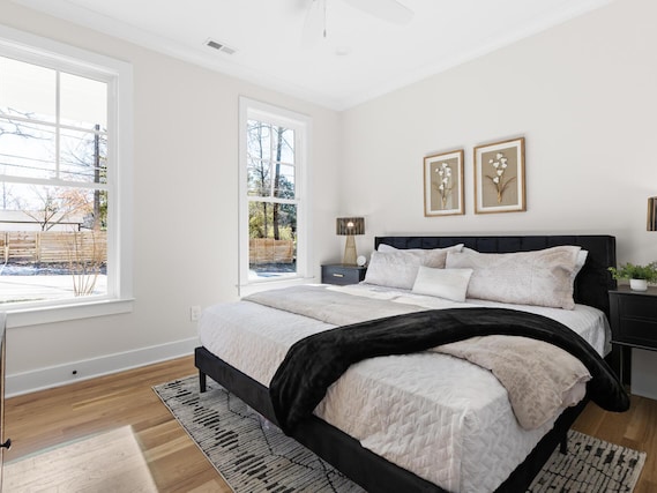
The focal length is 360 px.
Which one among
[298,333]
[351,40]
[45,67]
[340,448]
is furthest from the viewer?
[351,40]

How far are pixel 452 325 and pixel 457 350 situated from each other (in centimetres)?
21

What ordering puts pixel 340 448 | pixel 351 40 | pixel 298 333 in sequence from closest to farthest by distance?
1. pixel 340 448
2. pixel 298 333
3. pixel 351 40

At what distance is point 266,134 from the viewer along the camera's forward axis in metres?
4.18

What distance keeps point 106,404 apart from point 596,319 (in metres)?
3.30

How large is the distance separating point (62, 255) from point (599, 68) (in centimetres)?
440

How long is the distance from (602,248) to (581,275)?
9.5 inches

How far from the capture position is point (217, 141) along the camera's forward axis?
142 inches

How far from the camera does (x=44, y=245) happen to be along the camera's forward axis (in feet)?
8.98

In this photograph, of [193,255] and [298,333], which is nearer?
[298,333]

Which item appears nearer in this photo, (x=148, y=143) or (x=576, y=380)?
(x=576, y=380)

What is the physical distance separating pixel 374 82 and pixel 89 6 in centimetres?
277

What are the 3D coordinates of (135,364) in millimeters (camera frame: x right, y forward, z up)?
(-1656, 3047, -1009)

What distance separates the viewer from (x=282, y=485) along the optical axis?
165 cm

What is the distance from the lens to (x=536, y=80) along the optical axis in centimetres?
314

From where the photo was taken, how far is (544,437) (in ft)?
4.88

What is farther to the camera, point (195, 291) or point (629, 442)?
point (195, 291)

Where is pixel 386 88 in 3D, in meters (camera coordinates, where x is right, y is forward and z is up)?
(0.66, 4.22, 1.82)

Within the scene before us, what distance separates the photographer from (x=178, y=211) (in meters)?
3.32

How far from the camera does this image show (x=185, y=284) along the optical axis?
3.37 metres

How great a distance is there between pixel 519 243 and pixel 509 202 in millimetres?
405

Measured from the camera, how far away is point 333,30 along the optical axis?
3104 mm

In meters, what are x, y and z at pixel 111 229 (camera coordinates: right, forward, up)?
(-1.85, 3.02, 0.15)
